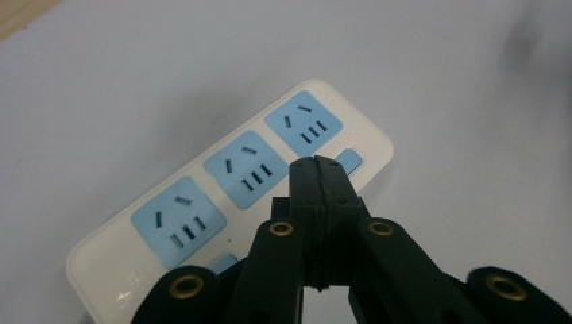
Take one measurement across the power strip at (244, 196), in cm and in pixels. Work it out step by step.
True size ≈ 16.5 cm
Endpoints: (86, 306), (361, 115)
Apparent size = √((361 − 86)² + (306 − 115)²) = 335 px
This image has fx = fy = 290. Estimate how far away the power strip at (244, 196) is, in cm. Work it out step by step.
Distance = focal length × true size ÷ apparent size = 290 × 16.5 ÷ 335 = 14.3 cm
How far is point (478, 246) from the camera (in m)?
0.177
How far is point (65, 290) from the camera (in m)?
0.149
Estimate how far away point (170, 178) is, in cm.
14.8
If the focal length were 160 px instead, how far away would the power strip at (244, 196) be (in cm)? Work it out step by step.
Distance = focal length × true size ÷ apparent size = 160 × 16.5 ÷ 335 = 7.9 cm
